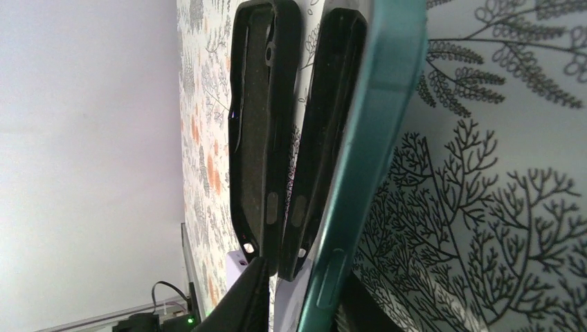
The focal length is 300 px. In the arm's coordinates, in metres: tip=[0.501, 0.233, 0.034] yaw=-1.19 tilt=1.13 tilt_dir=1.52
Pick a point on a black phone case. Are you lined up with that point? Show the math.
Black phone case: at (275, 48)
Where the gripper would land if it went straight down: (357, 262)
Gap right in the picture ≈ -0.035 m
Gap up in the picture ≈ 0.083 m
Picture right, in the arm's axes = (cos(yaw), sin(yaw)) = (cos(-1.19), sin(-1.19)) = (0.372, -0.928)
Picture up, in the arm's axes = (-sin(yaw), cos(yaw)) = (0.928, 0.372)
Move = gap right · picture right + gap up · picture up = -0.035 · (0.372, -0.928) + 0.083 · (0.928, 0.372) = (0.064, 0.063) m
Target = tip + move = (0.501, 0.233) + (0.064, 0.063) = (0.565, 0.296) m
Distance to move = √(0.064² + 0.063²) = 0.090 m
Lined up (within 0.02 m)? 0.090 ≥ 0.02, so no
